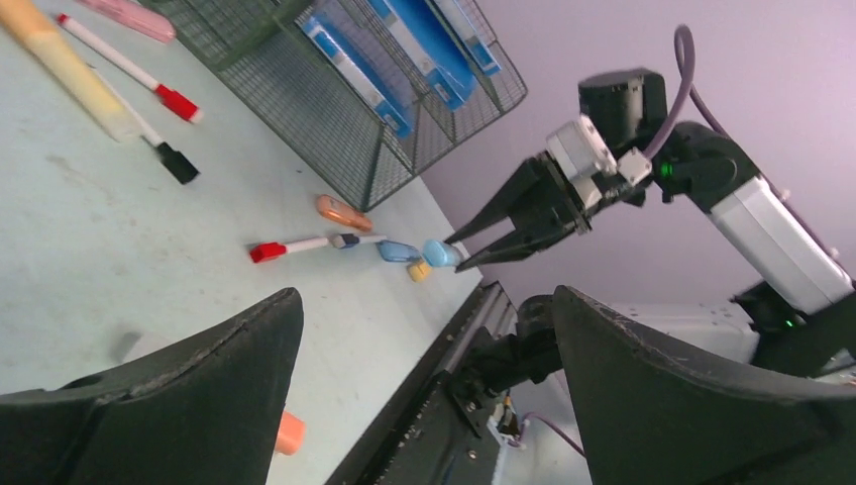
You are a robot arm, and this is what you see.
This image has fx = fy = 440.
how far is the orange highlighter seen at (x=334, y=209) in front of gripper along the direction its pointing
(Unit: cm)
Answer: 26 centimeters
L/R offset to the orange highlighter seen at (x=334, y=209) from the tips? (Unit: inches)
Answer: 4 inches to the left
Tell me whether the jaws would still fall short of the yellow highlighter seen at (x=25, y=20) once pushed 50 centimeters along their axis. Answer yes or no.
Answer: no
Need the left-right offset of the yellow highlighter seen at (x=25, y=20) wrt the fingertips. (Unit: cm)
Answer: 26 centimeters to the left
